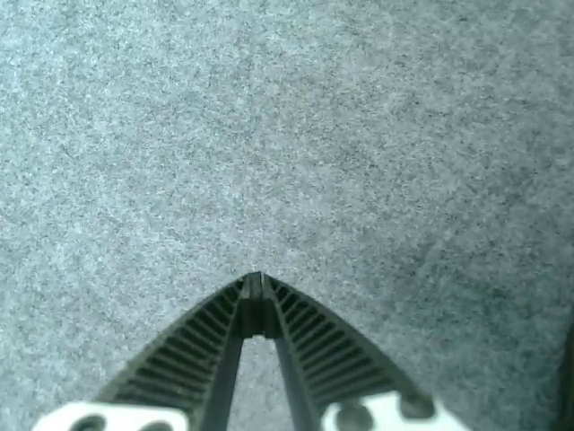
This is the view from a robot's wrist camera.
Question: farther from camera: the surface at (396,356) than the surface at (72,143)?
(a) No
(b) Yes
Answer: a

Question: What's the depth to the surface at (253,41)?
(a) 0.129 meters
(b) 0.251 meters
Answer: b

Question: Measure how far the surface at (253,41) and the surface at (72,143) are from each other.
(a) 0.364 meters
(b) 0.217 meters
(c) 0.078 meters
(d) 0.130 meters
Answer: d

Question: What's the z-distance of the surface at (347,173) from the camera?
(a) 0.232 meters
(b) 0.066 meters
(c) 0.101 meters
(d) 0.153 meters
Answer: a

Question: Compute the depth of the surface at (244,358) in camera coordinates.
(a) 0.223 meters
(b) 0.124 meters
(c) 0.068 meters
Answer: a

